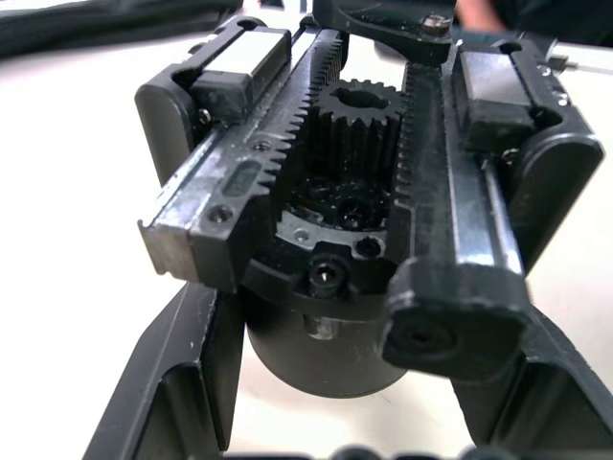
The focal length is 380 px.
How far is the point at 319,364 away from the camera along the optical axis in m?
0.080

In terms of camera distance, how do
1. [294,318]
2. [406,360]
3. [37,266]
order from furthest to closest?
[37,266]
[294,318]
[406,360]

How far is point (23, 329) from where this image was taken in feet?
0.412

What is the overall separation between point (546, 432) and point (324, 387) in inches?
1.73

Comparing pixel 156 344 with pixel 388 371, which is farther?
pixel 388 371

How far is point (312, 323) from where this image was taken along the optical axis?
0.220ft

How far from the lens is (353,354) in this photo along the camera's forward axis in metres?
0.075

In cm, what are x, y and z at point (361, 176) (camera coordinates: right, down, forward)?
(1.0, -1.0, 7.1)

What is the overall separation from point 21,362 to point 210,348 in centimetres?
9.2

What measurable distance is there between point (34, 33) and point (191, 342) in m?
0.457

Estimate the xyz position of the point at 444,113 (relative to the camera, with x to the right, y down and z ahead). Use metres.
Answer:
(0.023, -0.019, 0.062)

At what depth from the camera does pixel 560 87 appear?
60 millimetres

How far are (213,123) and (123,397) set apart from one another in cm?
4.4

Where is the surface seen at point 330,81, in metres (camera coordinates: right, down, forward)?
(0.005, -0.028, 0.073)

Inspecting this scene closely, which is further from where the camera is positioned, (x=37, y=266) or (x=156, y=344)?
(x=37, y=266)

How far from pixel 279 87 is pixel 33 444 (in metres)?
0.108

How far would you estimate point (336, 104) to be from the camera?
2.67 inches

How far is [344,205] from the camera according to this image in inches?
2.71

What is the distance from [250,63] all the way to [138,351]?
5.1cm

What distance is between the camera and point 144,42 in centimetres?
43.3

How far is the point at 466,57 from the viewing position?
6.5cm

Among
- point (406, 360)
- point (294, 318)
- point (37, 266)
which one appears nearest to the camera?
point (406, 360)

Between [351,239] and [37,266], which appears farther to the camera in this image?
[37,266]
